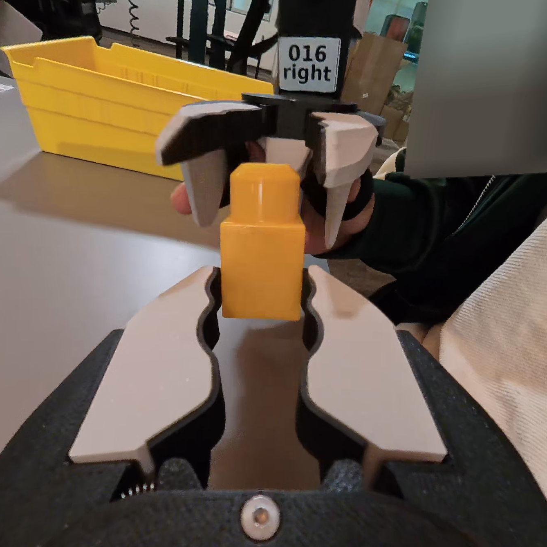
- The grey table at (1,283) closer than the orange block at (260,270)?
= No.
- Tell me which of the spot at pixel (332,82) and the spot at pixel (157,196) is more distant from the lens.
= spot at pixel (157,196)
- Work out how far the yellow bin at (128,105) is from the orange block at (260,270). Give it in inches. Round it. Leave out the unit.
= 13
